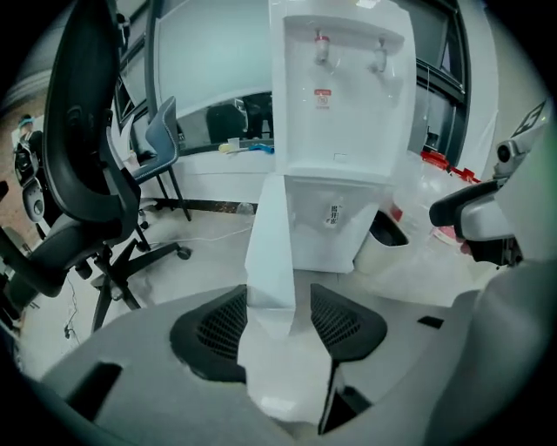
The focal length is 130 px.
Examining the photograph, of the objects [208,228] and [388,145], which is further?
[208,228]

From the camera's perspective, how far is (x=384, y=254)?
39.1 cm

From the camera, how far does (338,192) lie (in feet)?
1.471

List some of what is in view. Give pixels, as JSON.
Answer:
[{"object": "door", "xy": [271, 244]}]

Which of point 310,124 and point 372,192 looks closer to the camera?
point 310,124

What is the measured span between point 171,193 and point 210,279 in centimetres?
86.0

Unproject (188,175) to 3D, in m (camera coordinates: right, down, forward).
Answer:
(-0.631, -0.319, 0.783)

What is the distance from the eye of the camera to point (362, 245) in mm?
466

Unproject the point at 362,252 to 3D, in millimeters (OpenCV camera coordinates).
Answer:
(334, 124, 469)

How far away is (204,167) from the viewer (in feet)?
2.388

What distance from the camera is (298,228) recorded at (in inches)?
22.71

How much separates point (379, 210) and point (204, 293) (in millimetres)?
893

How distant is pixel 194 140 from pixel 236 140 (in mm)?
791

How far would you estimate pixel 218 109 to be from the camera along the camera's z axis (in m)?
0.848

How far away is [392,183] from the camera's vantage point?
250mm

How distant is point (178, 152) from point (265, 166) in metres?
0.543

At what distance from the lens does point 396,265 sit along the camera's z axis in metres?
0.488

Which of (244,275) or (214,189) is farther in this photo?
(214,189)
